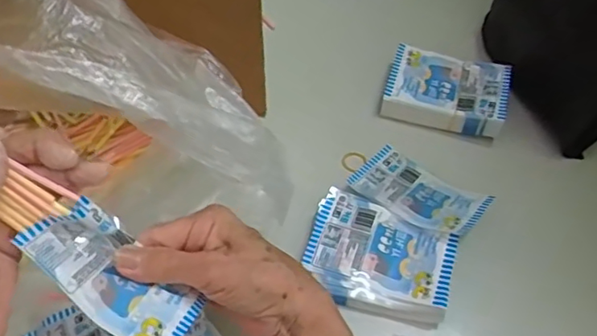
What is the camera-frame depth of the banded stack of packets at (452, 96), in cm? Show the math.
Edge pixels: (386, 79), (507, 105)
Real span across the view: about 11.2 cm
Apparent span = sqrt((507 - 386)^2 + (105 - 79)^2) = 124 px
Focal length: about 560 px
Distance from the camera = focal length * real span / apparent span = 560 * 11.2 / 124 = 50.6 cm
